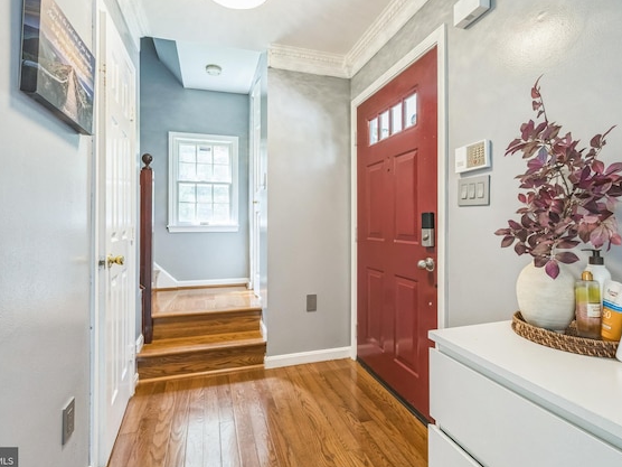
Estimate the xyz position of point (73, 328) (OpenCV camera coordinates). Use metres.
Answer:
(-0.89, 0.36, 1.16)

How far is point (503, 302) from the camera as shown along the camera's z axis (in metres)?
1.36

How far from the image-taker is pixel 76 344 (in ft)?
3.89

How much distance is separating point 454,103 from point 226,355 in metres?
2.25

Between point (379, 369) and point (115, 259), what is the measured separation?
1822mm

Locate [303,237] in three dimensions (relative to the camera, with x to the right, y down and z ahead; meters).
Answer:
(-0.06, 0.04, 2.56)

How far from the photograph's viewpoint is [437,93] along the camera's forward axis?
66.6 inches

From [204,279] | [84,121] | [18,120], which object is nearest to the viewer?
[18,120]

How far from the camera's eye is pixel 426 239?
5.74 feet

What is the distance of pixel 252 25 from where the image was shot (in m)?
2.15

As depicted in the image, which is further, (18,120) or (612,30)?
(612,30)

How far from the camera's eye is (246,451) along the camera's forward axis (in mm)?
1573

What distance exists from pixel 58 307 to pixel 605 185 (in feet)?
5.45

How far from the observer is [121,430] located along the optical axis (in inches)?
66.9

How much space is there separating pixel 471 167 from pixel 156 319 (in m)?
2.48

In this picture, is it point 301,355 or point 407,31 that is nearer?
point 407,31

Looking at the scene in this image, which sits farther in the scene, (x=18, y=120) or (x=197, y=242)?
(x=197, y=242)

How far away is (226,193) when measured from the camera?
4085 mm

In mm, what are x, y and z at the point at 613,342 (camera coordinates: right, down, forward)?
(749, 270, 822)

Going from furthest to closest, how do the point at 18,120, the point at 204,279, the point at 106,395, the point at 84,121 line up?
1. the point at 204,279
2. the point at 106,395
3. the point at 84,121
4. the point at 18,120

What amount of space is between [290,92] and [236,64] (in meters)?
1.26

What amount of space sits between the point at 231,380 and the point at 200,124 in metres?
3.02

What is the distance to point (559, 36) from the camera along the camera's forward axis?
45.3 inches
